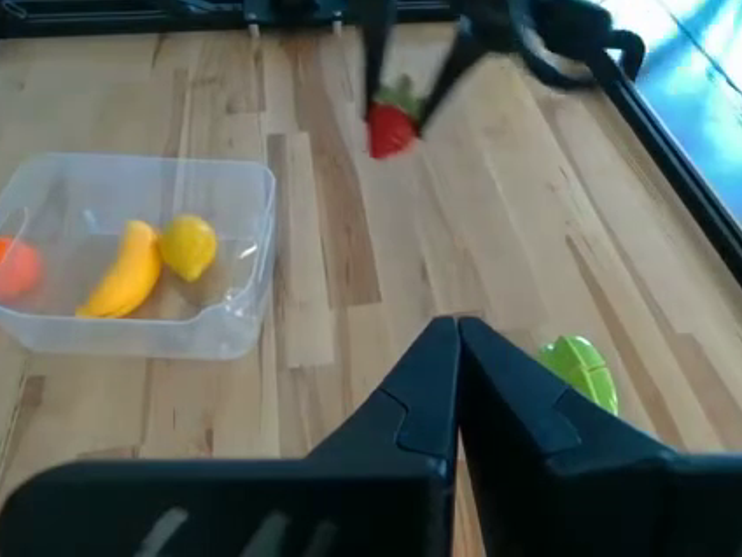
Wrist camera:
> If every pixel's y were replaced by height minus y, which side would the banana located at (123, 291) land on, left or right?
Left.
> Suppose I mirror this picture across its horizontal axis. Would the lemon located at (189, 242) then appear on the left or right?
Left.
